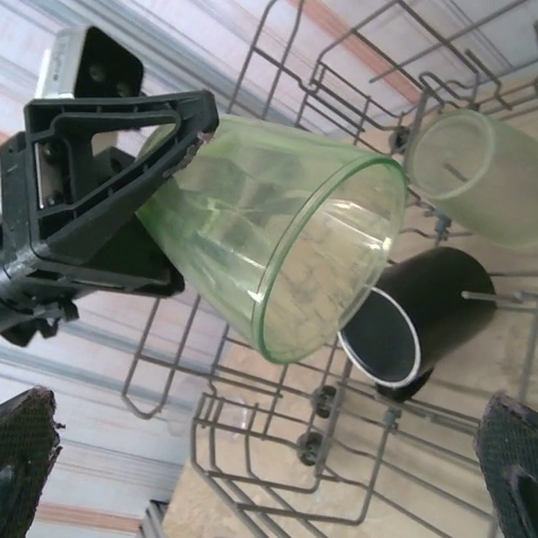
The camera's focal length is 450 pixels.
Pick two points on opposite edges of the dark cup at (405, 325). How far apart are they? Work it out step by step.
Physical size: about 12.2 cm
Opposite edges: (361, 368), (475, 259)
Size in pixels = sqrt((475 - 361)^2 + (368 - 259)^2) = 158 px
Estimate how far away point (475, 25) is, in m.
0.46
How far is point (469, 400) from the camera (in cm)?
37.3
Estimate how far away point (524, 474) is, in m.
0.08
